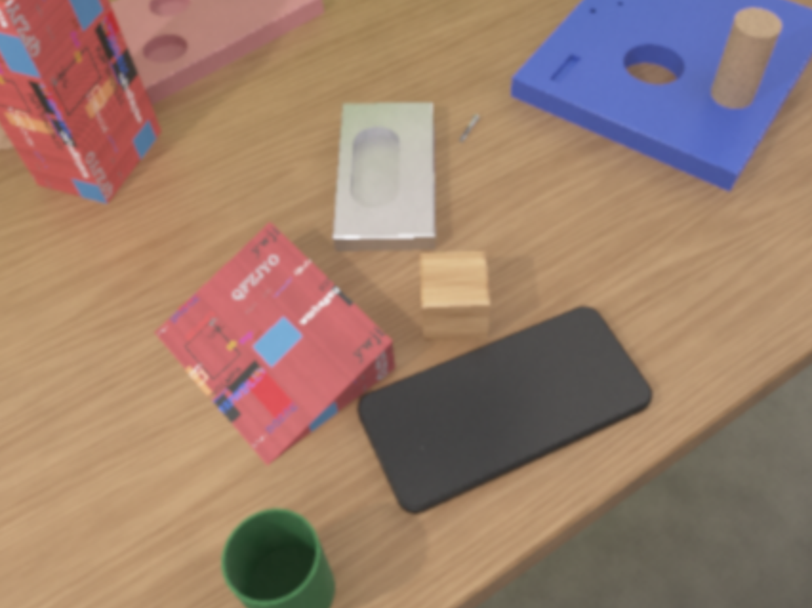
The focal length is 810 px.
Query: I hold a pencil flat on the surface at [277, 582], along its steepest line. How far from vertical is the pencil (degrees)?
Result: 90°
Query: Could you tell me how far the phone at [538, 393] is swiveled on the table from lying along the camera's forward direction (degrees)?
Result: 70°
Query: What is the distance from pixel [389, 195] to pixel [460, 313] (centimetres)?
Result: 11.3 centimetres
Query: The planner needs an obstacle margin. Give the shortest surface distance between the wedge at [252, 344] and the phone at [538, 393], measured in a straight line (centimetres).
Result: 0.4 centimetres
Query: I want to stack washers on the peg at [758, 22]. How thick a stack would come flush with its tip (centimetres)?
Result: 5.6 centimetres
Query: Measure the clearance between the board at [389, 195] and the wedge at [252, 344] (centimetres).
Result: 2.5 centimetres
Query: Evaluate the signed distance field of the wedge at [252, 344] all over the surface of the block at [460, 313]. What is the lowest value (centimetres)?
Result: 2.2 centimetres
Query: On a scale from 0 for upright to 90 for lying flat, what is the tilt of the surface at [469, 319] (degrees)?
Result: 0°
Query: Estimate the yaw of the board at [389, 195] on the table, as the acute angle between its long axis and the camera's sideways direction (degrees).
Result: 90°
